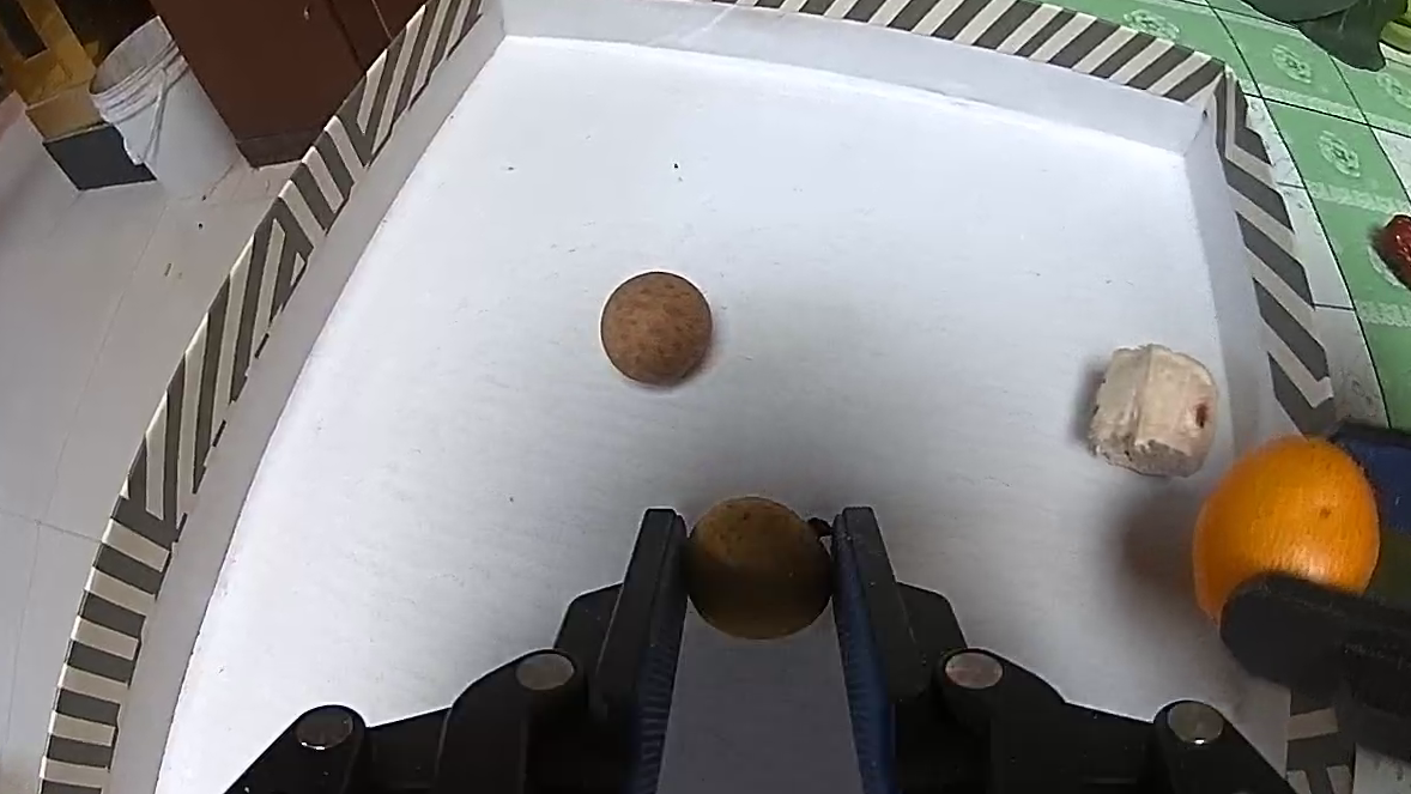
(1) To get the pale chunk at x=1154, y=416 out of the picture by the longest sideways route, do I slide it left or right?
Solution: Left.
(2) Would the pale chunk be in the half of this photo touching the neighbouring image if the neighbour went on the right?
Solution: Yes.
